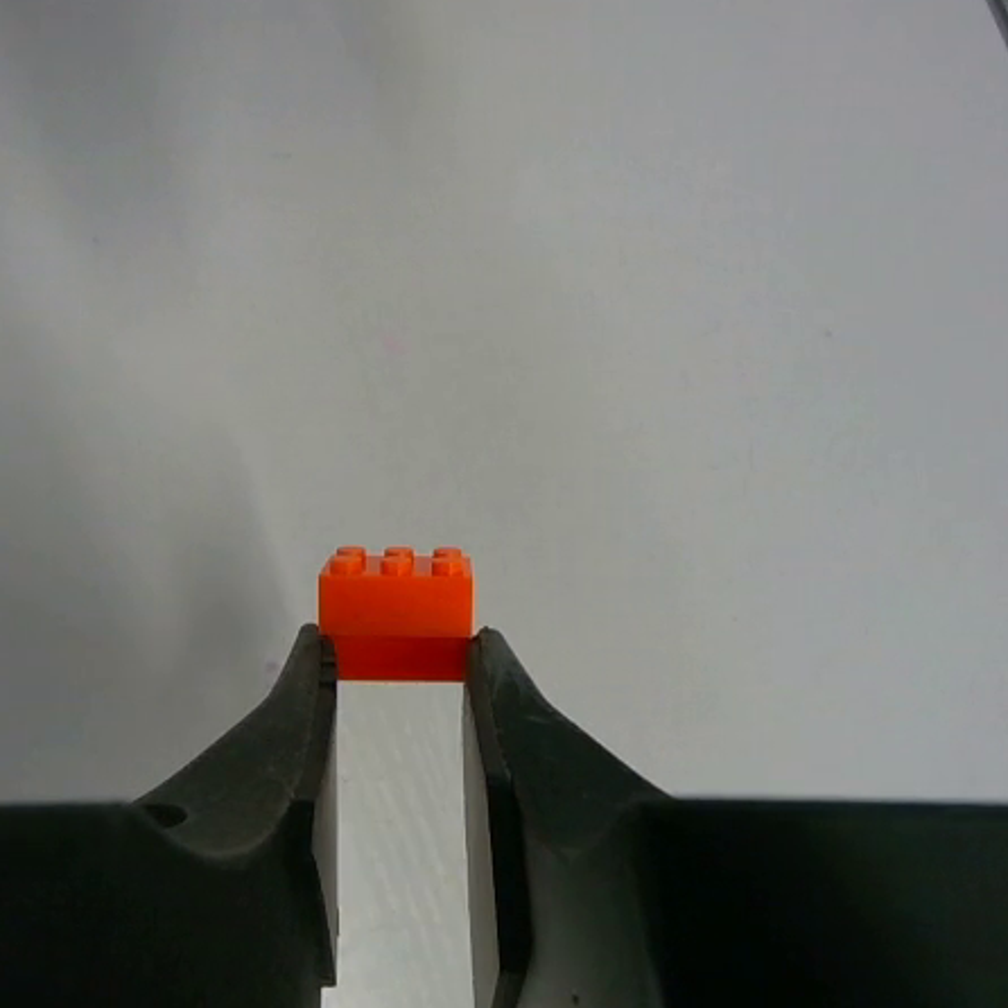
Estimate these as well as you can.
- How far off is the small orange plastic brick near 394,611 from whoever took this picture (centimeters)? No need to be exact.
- I'd estimate 14 centimeters.
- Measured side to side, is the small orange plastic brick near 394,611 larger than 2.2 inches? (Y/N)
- N
